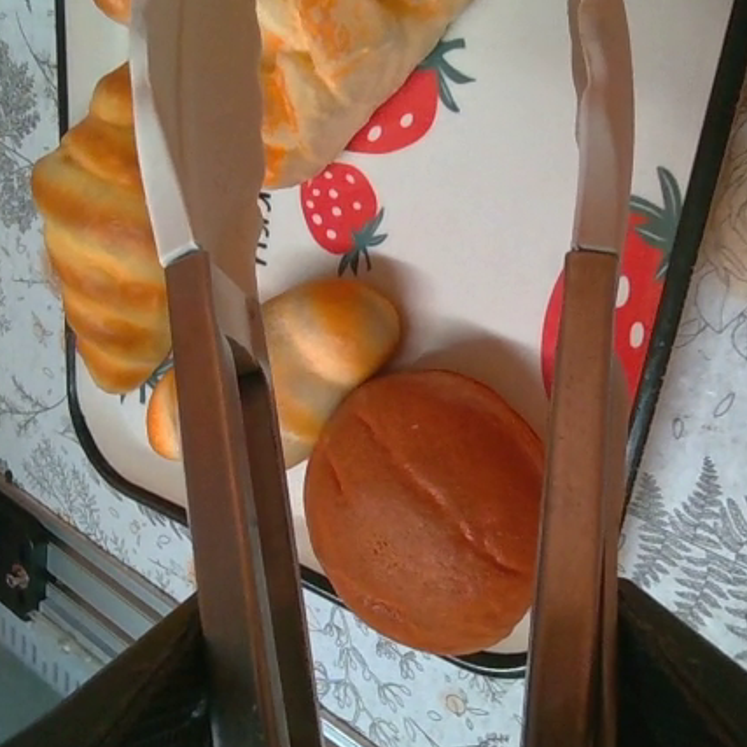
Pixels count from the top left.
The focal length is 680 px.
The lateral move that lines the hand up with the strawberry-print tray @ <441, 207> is 11 millimetres right.
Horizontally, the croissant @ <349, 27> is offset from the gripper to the left.
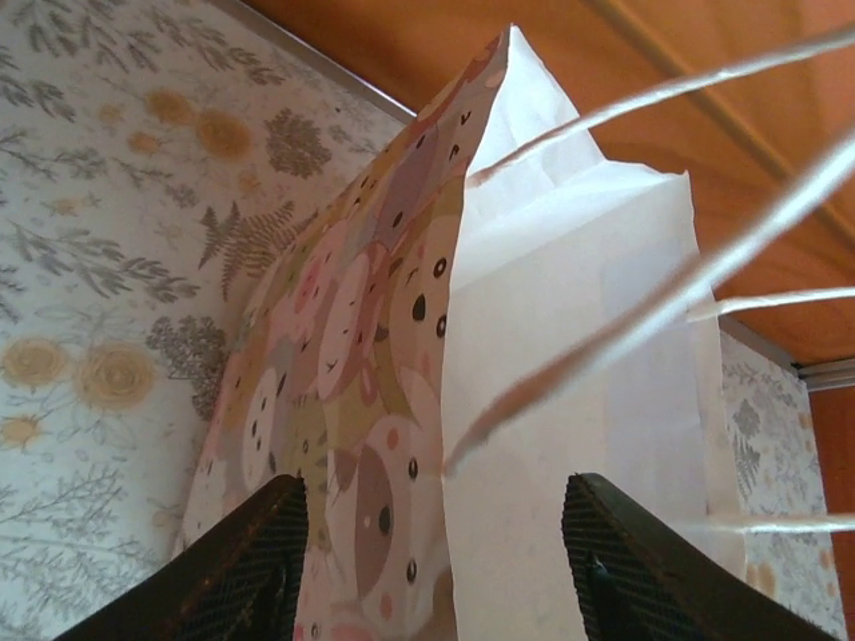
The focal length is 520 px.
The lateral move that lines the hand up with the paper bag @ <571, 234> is 65 millimetres right.
